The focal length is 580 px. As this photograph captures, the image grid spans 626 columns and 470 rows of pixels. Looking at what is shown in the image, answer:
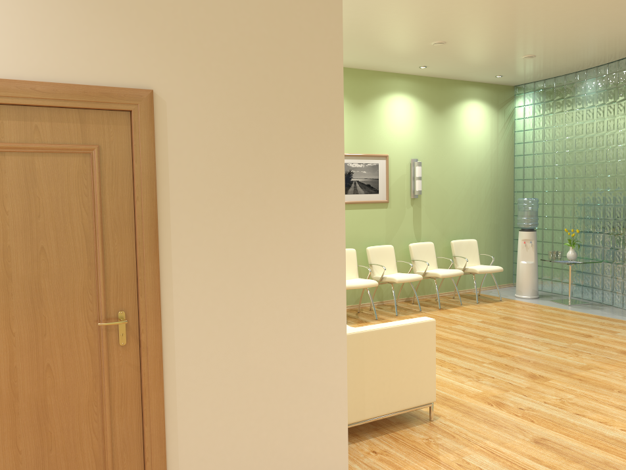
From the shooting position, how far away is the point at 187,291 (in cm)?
275

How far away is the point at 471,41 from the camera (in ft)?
22.1

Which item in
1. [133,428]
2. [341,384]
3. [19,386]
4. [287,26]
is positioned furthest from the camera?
[341,384]

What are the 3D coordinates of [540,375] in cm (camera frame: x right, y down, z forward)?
(202, 124, 518)

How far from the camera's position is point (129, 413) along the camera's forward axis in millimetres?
2650

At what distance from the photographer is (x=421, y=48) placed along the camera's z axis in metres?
7.01

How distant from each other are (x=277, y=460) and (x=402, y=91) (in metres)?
6.54

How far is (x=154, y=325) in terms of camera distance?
8.72 feet

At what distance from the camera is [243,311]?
2.91 metres

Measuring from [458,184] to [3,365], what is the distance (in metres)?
7.79

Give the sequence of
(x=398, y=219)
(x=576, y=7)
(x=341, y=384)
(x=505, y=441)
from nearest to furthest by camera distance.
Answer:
(x=341, y=384) → (x=505, y=441) → (x=576, y=7) → (x=398, y=219)

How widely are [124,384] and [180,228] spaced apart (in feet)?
2.47

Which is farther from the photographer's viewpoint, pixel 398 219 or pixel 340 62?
pixel 398 219

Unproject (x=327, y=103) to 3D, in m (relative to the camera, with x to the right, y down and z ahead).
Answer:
(0.08, -0.70, 3.09)

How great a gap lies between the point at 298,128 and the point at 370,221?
5.42 meters

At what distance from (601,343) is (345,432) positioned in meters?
4.13

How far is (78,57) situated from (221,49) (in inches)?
25.8

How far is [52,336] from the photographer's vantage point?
246 centimetres

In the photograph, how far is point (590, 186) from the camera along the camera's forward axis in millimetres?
8461

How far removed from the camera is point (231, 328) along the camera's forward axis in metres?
2.88

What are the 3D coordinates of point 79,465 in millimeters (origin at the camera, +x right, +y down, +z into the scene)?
(-1024, 1012, 2552)

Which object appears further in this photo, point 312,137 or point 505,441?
point 505,441

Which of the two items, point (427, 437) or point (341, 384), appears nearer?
point (341, 384)
